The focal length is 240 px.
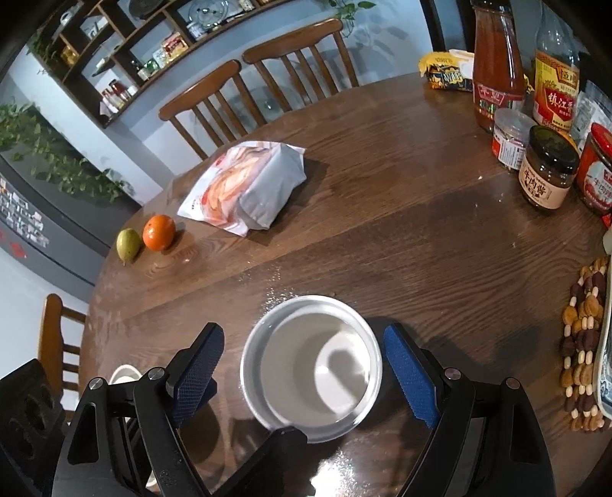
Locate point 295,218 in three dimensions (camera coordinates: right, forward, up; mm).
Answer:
(-9, 252, 46)

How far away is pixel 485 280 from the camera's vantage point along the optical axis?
0.144m

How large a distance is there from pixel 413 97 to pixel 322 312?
37.1cm

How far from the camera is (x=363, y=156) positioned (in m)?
0.258

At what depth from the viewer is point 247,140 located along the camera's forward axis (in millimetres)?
408

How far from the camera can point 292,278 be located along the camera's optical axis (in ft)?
0.717

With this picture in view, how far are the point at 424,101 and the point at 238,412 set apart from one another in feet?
1.527

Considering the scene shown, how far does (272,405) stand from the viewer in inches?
4.95

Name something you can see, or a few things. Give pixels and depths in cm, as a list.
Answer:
- white bowl (312, 367): 16.3 cm

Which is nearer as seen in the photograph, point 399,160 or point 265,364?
point 265,364

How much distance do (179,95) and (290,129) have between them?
79.7 cm

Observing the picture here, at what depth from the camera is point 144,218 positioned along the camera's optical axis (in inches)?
18.22

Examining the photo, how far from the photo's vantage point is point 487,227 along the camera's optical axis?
0.160 meters

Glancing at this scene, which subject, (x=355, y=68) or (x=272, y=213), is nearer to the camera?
(x=272, y=213)

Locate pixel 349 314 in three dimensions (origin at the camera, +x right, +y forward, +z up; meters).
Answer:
(0.024, 0.122, -0.029)

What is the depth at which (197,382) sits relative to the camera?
0.263ft

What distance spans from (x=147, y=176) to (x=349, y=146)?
1268 mm

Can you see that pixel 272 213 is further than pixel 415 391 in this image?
Yes
